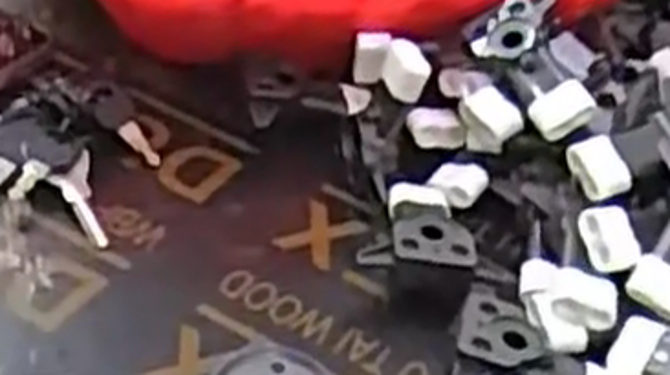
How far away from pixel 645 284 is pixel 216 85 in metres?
0.208

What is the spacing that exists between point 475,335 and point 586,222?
0.252 ft

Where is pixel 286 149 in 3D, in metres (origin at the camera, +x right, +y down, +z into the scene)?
(-0.022, -0.017, 0.599)

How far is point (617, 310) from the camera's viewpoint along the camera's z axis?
52.2 cm

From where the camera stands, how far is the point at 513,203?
0.580 meters

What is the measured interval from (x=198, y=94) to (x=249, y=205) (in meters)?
0.061

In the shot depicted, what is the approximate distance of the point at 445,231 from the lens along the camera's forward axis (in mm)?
535

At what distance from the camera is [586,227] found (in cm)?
53.6

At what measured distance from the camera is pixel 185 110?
59.1 cm

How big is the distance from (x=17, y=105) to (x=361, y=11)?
0.157 m

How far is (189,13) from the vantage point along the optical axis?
59.2 centimetres

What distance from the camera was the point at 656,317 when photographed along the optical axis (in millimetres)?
522

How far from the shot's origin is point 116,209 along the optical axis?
0.541m

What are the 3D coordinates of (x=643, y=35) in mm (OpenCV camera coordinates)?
(164, -81, 704)

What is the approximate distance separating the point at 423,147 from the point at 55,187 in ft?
0.550

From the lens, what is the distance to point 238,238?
0.553 m

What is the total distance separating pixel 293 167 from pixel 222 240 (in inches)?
2.33

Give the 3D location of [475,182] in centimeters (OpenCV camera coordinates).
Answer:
(6.1, -0.3, 58.2)
